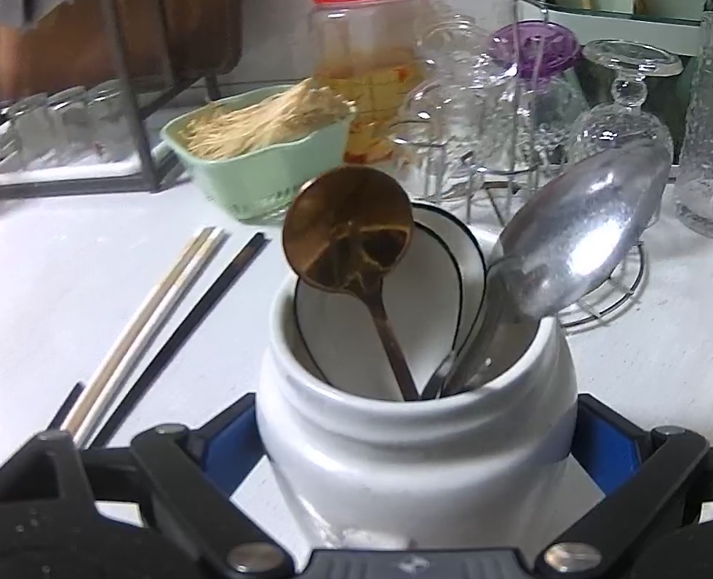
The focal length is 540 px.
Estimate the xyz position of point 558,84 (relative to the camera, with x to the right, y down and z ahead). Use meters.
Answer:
(0.117, -0.121, 0.285)

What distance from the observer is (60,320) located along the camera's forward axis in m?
0.337

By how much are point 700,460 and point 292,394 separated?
0.074 meters

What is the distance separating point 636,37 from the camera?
1.064 ft

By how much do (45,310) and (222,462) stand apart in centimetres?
31.4

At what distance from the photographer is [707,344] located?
9.97 inches

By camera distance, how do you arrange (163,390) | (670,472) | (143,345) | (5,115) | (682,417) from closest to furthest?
(670,472) → (682,417) → (163,390) → (143,345) → (5,115)

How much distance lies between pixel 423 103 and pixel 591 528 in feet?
1.007

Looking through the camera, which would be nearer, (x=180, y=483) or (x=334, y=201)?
(x=180, y=483)

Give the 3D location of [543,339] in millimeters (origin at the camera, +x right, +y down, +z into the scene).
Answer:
(37, 10, 102)

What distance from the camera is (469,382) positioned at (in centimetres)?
10.5

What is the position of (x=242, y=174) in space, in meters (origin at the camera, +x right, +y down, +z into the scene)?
(-0.080, -0.079, 0.363)

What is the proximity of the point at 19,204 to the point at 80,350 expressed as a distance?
30.3 cm

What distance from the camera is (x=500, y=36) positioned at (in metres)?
0.297

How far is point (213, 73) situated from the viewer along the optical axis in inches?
18.65

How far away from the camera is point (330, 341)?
11.3 cm

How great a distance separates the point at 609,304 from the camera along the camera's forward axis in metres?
0.289

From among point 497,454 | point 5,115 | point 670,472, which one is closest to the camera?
point 670,472

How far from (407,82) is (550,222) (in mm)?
370

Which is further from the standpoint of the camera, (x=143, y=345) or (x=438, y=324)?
(x=143, y=345)

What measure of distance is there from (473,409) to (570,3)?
398 mm

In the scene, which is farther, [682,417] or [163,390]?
[163,390]

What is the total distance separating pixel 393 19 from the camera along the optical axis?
405 millimetres
